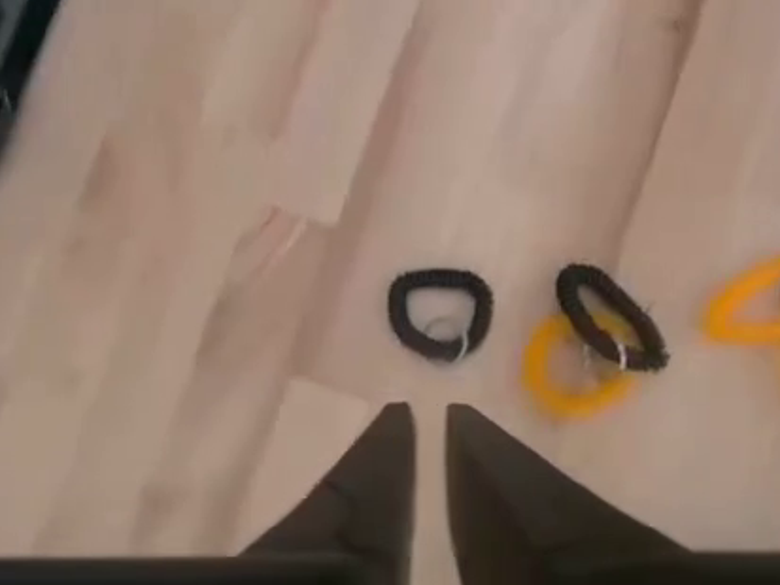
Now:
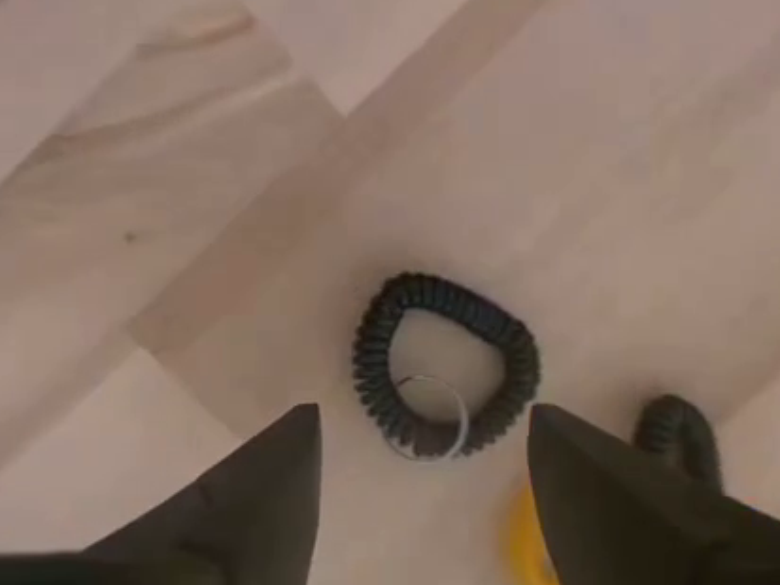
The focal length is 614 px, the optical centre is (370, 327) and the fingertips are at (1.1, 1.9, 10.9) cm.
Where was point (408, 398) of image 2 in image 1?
[431, 335]
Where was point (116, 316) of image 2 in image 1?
[277, 364]
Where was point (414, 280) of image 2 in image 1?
[404, 275]
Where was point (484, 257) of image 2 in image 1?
[438, 243]
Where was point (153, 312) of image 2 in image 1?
[294, 353]
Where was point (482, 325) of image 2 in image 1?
[451, 282]
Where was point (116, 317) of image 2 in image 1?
[277, 365]
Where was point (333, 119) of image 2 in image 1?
[328, 231]
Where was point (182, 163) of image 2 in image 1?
[274, 284]
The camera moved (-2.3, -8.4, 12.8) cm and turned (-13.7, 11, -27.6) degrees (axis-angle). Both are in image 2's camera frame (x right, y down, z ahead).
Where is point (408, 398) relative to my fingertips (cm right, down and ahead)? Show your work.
In image 1: (431, 335)
Lens distortion: small
With the camera's turn undone = (431, 335) rotated by (13.7, -11, 27.6) degrees = (341, 191)
Parallax in y = 191 - 398 = -207 px
Pixels from centre = 191 - 327 = -136 px
Depth = (focal length * move down - pixels from centre * move ahead) / parallax = (614 * (-8.4) - (-136) * 12.8) / (-207) = (-5157.6 - (-1740.8)) / (-207) = -3416.8 / (-207) = 16.5 cm
Right of the camera = (x - centre x) * depth / focal length = (408 - 370) * 16.5 / 614 = 1.0 cm
Down from the camera = (y - centre y) * depth / focal length = (398 - 327) * 16.5 / 614 = 1.9 cm
From the fingertips = (right, down, depth) - fingertips = (1.0, 1.9, 16.5) - (1.1, 1.9, 10.9) = (-0.1, 0.0, 5.6) cm
Is that point where the fingertips would close? no
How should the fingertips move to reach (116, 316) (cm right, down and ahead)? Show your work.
In image 1: (277, 364)
Lens distortion: small
With the camera's turn undone = (277, 364) rotated by (13.7, -11, 27.6) degrees = (181, 139)
Parallax in y = 139 - 316 = -177 px
Pixels from centre = 139 - 327 = -188 px
Depth = (focal length * move down - pixels from centre * move ahead) / parallax = (614 * (-8.4) - (-188) * 12.8) / (-177) = (-5157.6 - (-2406.4)) / (-177) = -2751.2 / (-177) = 15.5 cm
Right of the camera = (x - centre x) * depth / focal length = (116 - 370) * 15.5 / 614 = -6.4 cm
Down from the camera = (y - centre y) * depth / focal length = (316 - 327) * 15.5 / 614 = -0.3 cm
From the fingertips = (right, down, depth) - fingertips = (-6.4, -0.3, 15.5) - (1.1, 1.9, 10.9) = (-7.5, -2.2, 4.6) cm
Is that point where the fingertips would close? no
